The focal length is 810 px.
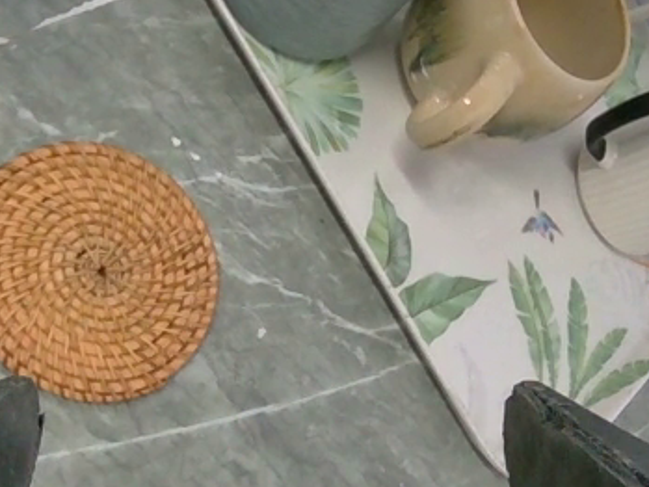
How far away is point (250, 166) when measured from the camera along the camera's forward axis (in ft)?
1.250

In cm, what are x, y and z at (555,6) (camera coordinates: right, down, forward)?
(11.6, -11.9, 41.7)

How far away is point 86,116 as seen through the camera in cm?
34.2

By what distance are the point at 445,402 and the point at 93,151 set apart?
21.0 cm

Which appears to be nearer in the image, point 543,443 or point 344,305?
point 543,443

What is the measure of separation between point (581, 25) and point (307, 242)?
17.7 centimetres

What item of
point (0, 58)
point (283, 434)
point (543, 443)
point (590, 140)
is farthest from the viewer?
point (590, 140)

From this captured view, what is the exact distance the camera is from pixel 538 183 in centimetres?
47.8

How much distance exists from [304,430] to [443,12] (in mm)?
202

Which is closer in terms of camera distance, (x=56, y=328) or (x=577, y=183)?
(x=56, y=328)

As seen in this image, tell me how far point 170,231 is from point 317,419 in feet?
0.354

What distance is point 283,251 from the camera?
37.9 centimetres

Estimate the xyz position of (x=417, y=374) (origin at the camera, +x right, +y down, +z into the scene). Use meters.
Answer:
(0.046, 0.066, 0.403)

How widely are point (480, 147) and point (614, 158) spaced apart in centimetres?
7.8

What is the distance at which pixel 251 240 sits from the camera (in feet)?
1.218

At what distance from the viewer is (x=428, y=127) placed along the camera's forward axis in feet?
1.201

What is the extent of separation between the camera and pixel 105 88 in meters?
0.351

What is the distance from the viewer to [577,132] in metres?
0.508

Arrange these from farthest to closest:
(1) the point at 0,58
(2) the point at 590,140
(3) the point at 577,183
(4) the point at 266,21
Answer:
1. (3) the point at 577,183
2. (2) the point at 590,140
3. (4) the point at 266,21
4. (1) the point at 0,58

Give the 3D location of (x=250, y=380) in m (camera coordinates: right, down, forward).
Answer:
(-0.033, 0.060, 0.352)

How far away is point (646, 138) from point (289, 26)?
0.206 metres

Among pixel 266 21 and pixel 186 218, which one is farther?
pixel 266 21

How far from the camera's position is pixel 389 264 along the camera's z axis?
40.5cm
